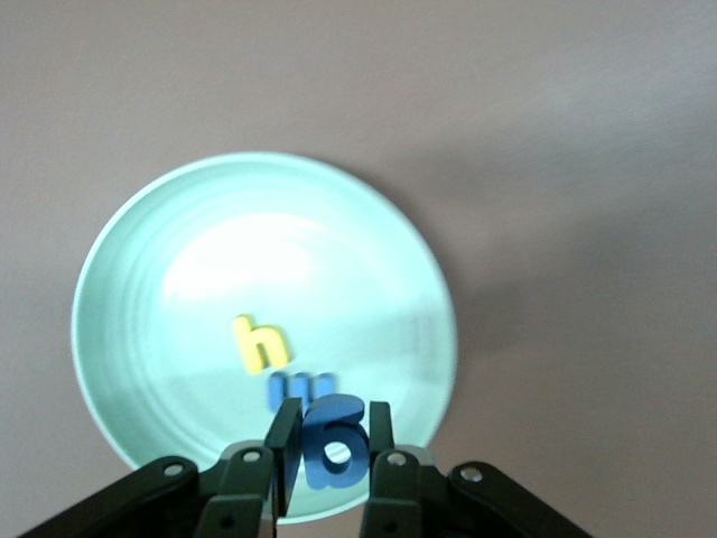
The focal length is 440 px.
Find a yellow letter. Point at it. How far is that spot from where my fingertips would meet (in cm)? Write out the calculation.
Where the fingertips would meet: pixel (334, 438), depth: about 16.4 cm
Yellow letter: pixel (264, 339), depth: about 23.8 cm
Forward = object depth - fingertip depth = 23.8 - 16.4 = 7.4 cm
Right of the fingertips: about -4.3 cm
Down from the fingertips: about -2.6 cm
Total distance = sqrt(forward^2 + right^2 + down^2) = sqrt(7.4^2 + (-4.3)^2 + (-2.6)^2) = 8.9 cm
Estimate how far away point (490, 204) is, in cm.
23.2
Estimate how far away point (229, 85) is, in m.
0.23
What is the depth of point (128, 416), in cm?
24.2
